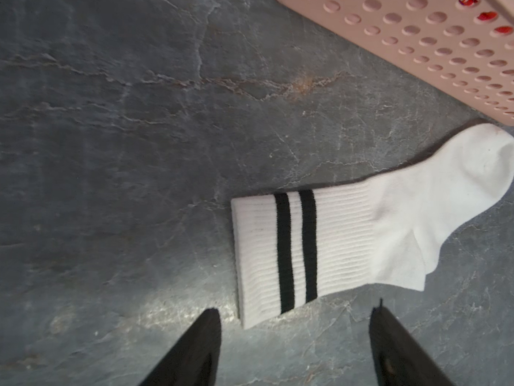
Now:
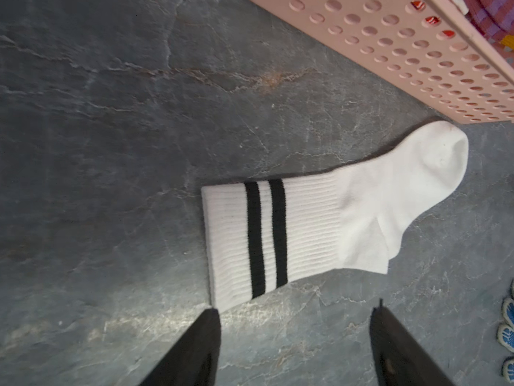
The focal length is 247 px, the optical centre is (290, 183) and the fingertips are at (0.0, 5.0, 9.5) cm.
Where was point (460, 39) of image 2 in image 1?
out of view
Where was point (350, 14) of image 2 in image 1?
[390, 13]
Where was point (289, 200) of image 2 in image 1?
[320, 212]
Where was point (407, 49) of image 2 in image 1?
[453, 48]
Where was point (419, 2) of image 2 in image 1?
out of view
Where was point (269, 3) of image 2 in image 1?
[302, 5]
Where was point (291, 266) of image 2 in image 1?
[321, 281]
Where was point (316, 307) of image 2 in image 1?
[346, 323]
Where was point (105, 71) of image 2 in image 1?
[139, 84]
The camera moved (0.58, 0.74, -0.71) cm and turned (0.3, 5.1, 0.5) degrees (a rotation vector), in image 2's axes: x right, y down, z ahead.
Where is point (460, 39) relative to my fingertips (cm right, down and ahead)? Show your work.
In image 1: out of view, so can't triangulate
Estimated depth ≈ 14.2 cm
Right of the camera ≈ 9.8 cm
Down from the camera ≈ -7.8 cm
Offset = (right, down, depth) − fingertips = (9.8, -7.8, 14.2) − (0.0, 5.0, 9.5) = (9.8, -12.8, 4.7) cm
Would closing now pinch that exact spot? no
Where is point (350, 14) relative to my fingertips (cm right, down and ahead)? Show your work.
In image 1: (390, 13)
Lens distortion: small
Without the rotation = (390, 13) rotated by (-0.3, -5.1, -0.5) degrees = (364, 19)
Parallax in x = 364 − 350 = 14 px
Pixels from centre = 364 − 290 = 74 px
Depth = (focal length × move right − pixels from centre × move ahead) / parallax = (247 × 0.58 − 74 × (-0.71)) / 14 = (143.26 − (-52.54)) / 14 = 195.8 / 14 = 14.0 cm
Right of the camera ≈ 3.4 cm
Down from the camera ≈ -9.0 cm
Offset = (right, down, depth) − fingertips = (3.4, -9.0, 14.0) − (0.0, 5.0, 9.5) = (3.4, -14.0, 4.5) cm
Would closing now pinch that exact spot? no
